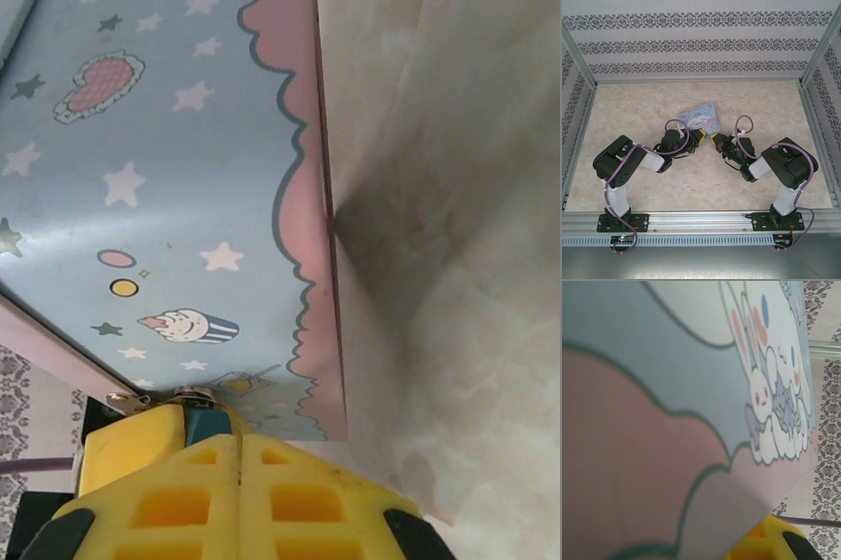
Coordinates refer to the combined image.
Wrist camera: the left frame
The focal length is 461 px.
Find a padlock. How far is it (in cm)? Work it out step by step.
Pixel: (205, 410)
Endpoints: (186, 423), (230, 423)
Size in pixels = 230 - 186 = 44 px
True size ~ 1.2 cm
Depth = focal length * true size / size in pixels = 461 * 1.2 / 44 = 12.6 cm
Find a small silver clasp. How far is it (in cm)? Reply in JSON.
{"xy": [128, 400], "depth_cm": 12.7}
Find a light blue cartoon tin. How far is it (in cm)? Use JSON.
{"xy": [159, 210], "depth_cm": 6.4}
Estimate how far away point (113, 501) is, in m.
0.066
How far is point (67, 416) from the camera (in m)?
0.711
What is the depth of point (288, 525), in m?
0.060
